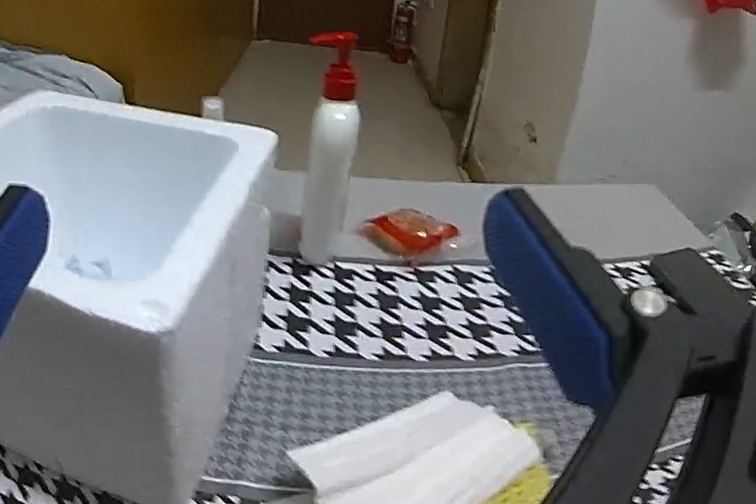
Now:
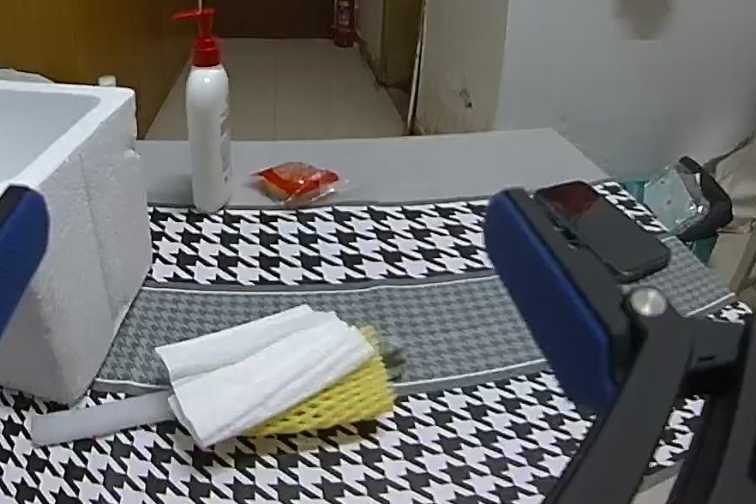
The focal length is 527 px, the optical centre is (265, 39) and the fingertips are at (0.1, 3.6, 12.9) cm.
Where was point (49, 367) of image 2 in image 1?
[154, 462]
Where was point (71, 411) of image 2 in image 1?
out of view
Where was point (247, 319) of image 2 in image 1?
[379, 405]
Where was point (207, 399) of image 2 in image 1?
out of view
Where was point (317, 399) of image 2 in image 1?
out of view
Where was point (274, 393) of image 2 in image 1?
out of view
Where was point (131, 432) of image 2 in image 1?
out of view
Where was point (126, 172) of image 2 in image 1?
[259, 236]
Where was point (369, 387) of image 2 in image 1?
[531, 492]
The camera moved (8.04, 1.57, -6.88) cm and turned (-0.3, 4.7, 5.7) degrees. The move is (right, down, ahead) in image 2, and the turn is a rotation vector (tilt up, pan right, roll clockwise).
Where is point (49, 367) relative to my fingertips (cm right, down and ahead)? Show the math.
Same point in image 1: (154, 462)
Lens distortion: too large to triangulate
Depth by eye ~ 23.6 cm
Right of the camera ~ -12.2 cm
Down from the camera ~ 18.5 cm
From the fingertips = (right, down, depth) - fingertips = (-12.2, 18.5, 23.6) - (0.1, 3.6, 12.9) = (-12.3, 14.9, 10.7) cm
Between the fingers? no
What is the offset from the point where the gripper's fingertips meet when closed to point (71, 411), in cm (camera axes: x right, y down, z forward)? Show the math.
Same point in image 1: out of view, so can't triangulate
Depth by eye ~ 23.5 cm
Right of the camera ~ -11.3 cm
Down from the camera ~ 21.7 cm
From the fingertips = (right, down, depth) - fingertips = (-11.3, 21.7, 23.5) - (0.1, 3.6, 12.9) = (-11.4, 18.1, 10.6) cm
Between the fingers? no
